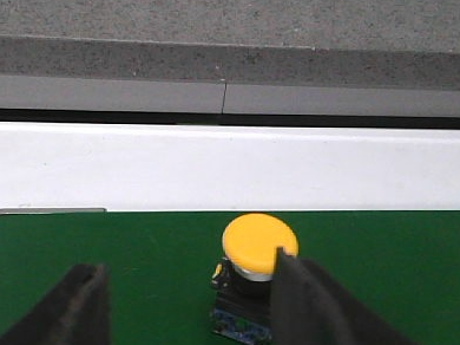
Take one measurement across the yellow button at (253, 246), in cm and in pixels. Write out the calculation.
True span ≈ 3.5 cm
Endpoints: (233, 265), (282, 222)
Apparent span = √((282 − 233)² + (265 − 222)²) = 65 px
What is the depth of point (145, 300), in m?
0.351
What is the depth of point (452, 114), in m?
0.612
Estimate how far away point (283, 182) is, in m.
0.538
